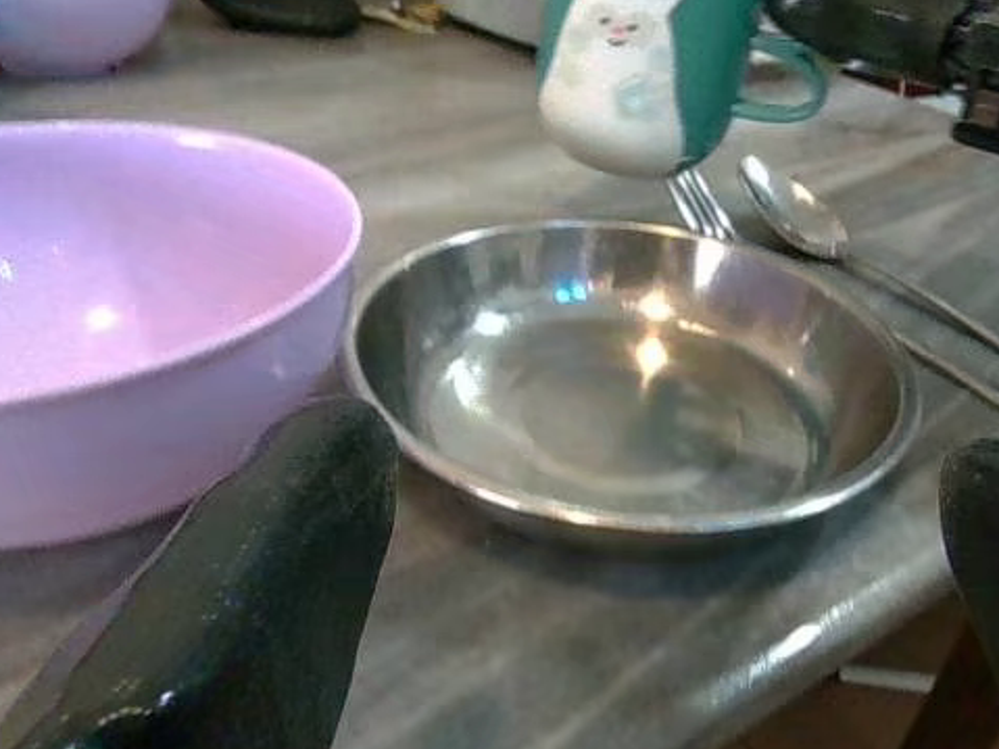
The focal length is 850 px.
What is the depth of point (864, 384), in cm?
25.3
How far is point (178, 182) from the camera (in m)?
0.24
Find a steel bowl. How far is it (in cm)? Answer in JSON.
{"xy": [632, 376], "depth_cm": 27.0}
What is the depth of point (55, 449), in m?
0.15
